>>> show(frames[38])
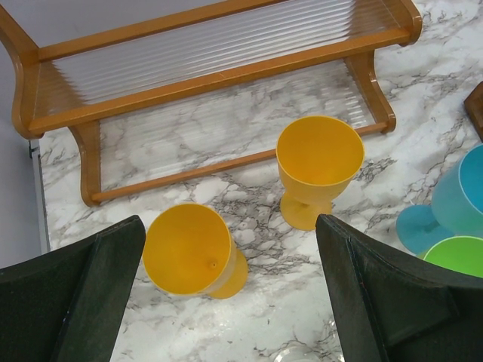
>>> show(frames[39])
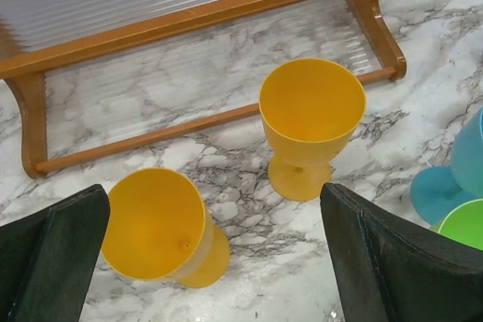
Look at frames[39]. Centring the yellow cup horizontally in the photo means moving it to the right.
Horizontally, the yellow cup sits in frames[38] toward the right.
